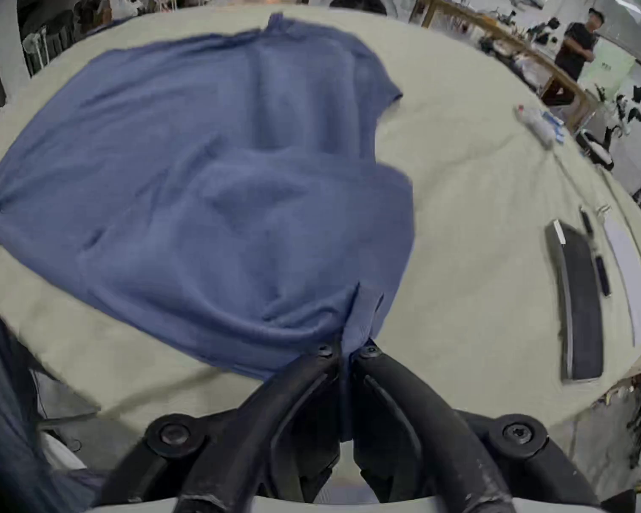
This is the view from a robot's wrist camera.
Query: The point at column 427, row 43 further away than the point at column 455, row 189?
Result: yes
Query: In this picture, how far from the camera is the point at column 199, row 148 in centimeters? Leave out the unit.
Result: 16.5
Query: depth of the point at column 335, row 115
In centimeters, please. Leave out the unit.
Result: 20.3
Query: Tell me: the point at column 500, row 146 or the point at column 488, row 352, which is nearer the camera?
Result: point at column 488, row 352
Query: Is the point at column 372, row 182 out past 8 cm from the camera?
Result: yes
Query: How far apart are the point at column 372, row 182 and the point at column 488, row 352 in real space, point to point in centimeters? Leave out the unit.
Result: 14.4
